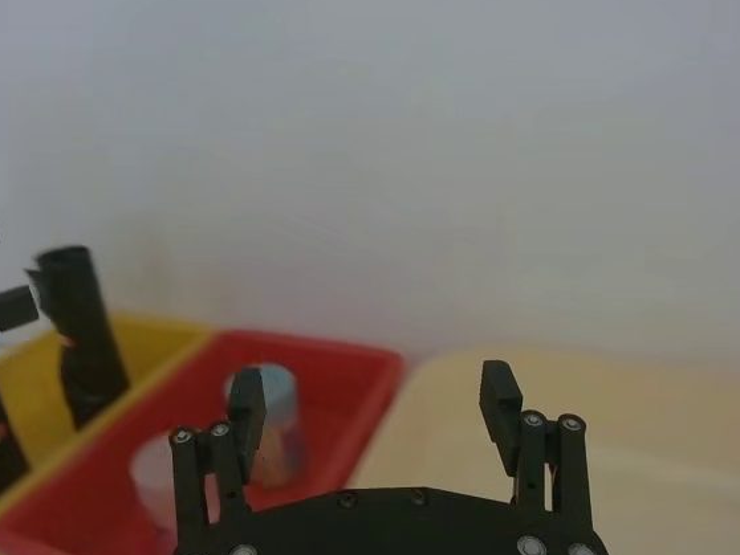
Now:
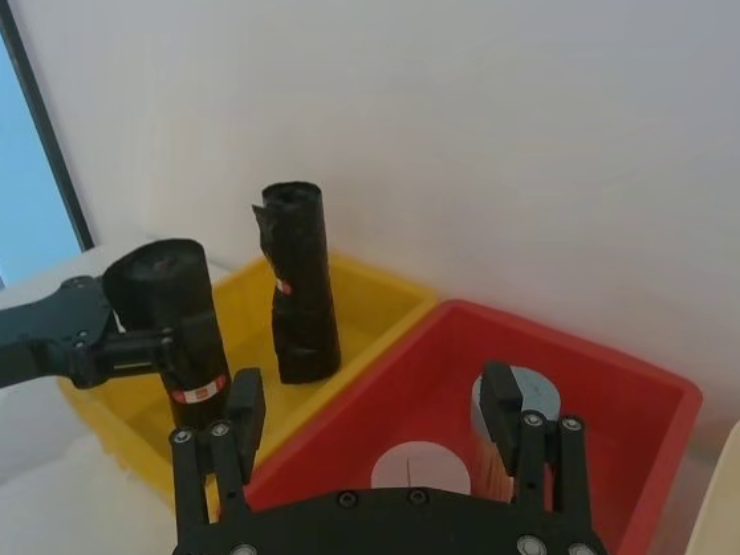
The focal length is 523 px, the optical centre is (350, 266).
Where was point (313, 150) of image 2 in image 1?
[92, 224]
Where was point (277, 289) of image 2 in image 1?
[62, 345]
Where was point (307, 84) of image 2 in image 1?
[77, 168]
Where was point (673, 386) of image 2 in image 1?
[384, 359]
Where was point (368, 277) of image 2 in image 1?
[155, 327]
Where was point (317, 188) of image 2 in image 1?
[88, 250]
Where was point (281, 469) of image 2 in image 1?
[62, 484]
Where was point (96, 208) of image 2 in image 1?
out of view
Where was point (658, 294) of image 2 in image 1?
[364, 294]
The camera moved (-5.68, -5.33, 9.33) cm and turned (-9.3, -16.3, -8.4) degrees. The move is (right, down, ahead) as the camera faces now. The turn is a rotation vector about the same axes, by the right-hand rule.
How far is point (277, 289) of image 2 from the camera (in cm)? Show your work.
In image 1: (62, 345)
Lens distortion: small
With the camera's turn undone = (62, 345) rotated by (9.3, 16.3, 8.4) degrees = (233, 228)
Disparity in y = 228 - 289 = -61 px
Pixels from centre = 228 - 266 = -38 px
Depth = (focal length * move down - pixels from centre * move ahead) / disparity = (523 * (-5.33) - (-38) * 9.33) / (-61) = (-2787.59 - (-354.54)) / (-61) = -2433.05 / (-61) = 39.9 cm
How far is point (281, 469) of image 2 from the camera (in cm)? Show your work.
In image 1: (62, 484)
Lens distortion: small
With the camera's turn undone = (62, 484) rotated by (9.3, 16.3, 8.4) degrees = (223, 345)
Disparity in y = 345 - 469 = -124 px
Pixels from centre = 345 - 266 = 79 px
Depth = (focal length * move down - pixels from centre * move ahead) / disparity = (523 * (-5.33) - 79 * 9.33) / (-124) = (-2787.59 - 737.07) / (-124) = -3524.66 / (-124) = 28.4 cm
